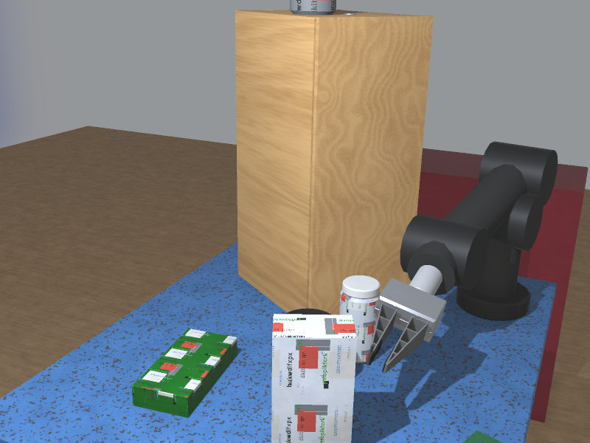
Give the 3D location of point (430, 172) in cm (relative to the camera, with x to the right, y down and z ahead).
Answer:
(44.8, -16.2, 219.2)

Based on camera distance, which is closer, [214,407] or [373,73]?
[214,407]

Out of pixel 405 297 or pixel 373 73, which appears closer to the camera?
pixel 405 297

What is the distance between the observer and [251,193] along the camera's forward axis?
1274 millimetres

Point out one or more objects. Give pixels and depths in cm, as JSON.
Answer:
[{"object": "box", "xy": [313, 378], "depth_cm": 81.6}]

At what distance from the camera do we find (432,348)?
43.92 inches

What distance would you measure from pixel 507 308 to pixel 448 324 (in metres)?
0.112

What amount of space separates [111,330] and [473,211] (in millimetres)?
653

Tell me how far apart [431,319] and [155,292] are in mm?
2429

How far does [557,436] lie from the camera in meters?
2.216

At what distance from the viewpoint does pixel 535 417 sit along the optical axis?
7.513 ft

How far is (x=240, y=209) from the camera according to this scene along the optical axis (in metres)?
1.327

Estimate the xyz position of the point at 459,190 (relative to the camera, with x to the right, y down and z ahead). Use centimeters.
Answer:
(53.5, -10.2, 216.2)

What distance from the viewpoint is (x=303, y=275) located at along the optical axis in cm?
115.4

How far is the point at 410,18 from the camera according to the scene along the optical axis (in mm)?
1087

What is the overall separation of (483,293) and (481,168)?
23.2 centimetres

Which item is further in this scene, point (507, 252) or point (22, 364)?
point (22, 364)

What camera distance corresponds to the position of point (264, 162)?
1209 mm
